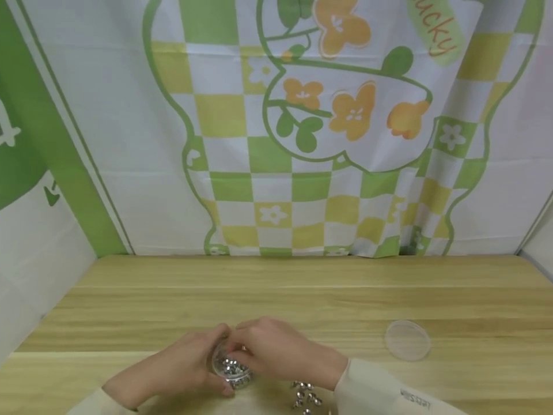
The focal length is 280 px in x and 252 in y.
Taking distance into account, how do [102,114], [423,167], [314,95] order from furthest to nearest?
[423,167], [102,114], [314,95]

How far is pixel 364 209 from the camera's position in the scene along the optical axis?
559mm

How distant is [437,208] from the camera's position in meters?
0.564

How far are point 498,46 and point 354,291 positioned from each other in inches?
20.14

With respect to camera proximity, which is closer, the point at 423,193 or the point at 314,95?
the point at 314,95

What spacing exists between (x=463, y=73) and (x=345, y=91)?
209 mm

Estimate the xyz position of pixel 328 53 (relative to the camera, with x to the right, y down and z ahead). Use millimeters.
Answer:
(74, -242, 395)

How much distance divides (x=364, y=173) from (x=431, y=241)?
25.9 centimetres

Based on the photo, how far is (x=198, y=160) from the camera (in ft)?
1.639

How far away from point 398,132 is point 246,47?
0.905 feet

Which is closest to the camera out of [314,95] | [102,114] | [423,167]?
[314,95]

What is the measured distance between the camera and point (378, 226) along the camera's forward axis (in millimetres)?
582

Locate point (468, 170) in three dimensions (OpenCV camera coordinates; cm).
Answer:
(36.5, -7.7, 50.5)

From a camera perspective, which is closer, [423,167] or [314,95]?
[314,95]

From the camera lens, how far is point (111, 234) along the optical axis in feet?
2.204

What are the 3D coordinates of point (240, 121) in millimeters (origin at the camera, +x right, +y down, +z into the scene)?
(-56, -153, 459)

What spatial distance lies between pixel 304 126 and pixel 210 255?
405 millimetres

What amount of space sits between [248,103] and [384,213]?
348 millimetres

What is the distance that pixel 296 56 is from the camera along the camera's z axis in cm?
40.4

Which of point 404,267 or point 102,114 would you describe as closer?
point 102,114

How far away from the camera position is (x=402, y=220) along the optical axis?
612 mm

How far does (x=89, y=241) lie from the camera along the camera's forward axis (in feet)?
2.228

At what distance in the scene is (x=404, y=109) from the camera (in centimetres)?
43.4
